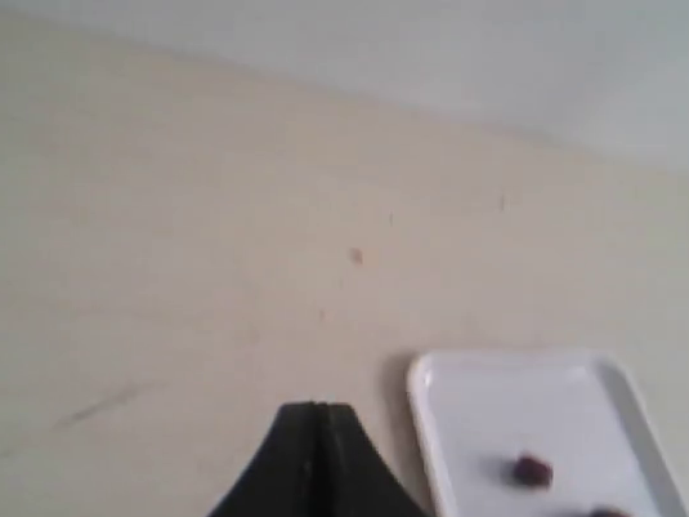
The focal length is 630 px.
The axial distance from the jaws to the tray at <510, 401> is 29.1 centimeters.
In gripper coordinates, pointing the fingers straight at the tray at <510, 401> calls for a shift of 13.7 centimeters to the right and 16.6 centimeters down.
